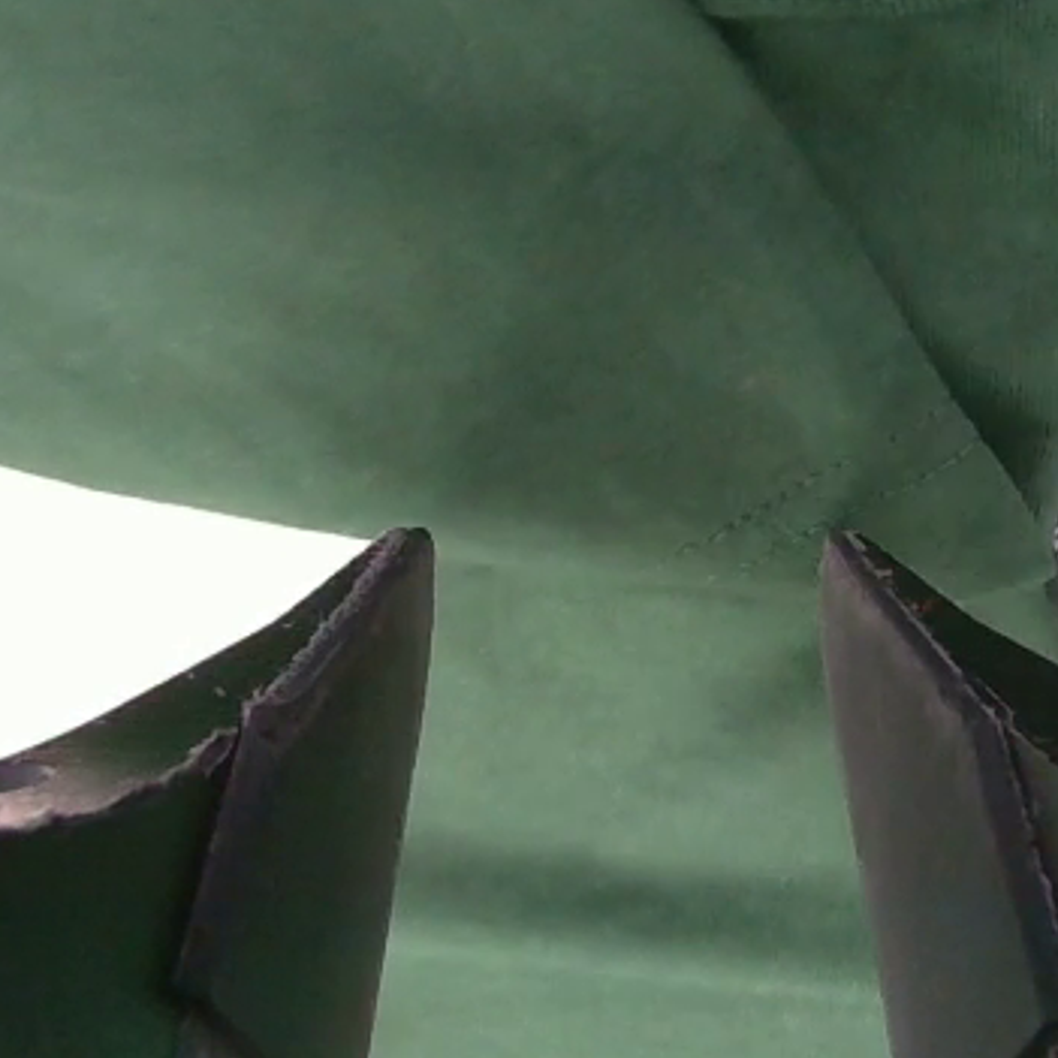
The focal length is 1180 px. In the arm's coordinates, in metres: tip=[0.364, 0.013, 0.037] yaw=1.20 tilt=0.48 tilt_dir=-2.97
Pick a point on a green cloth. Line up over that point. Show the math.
Green cloth: at (266, 94)
Going straight down, the gripper lands at: (643, 516)
Error right in the image ≈ -0.047 m
Error up in the image ≈ 0.054 m
Image right, in the arm's axes = (cos(yaw), sin(yaw)) = (cos(1.20), sin(1.20)) = (0.362, 0.932)
Image up, in the arm's axes = (-sin(yaw), cos(yaw)) = (-0.932, 0.362)
Move = error right × image right + error up × image up = -0.047 × (0.362, 0.932) + 0.054 × (-0.932, 0.362) = (-0.067, -0.024) m
Target = tip + move = (0.364, 0.013) + (-0.067, -0.024) = (0.297, -0.011) m
Length of the move = √((-0.067)² + (-0.024)²) = 0.071 m
Already lined up (within 0.02 m)? 0.071 ≥ 0.02, so no
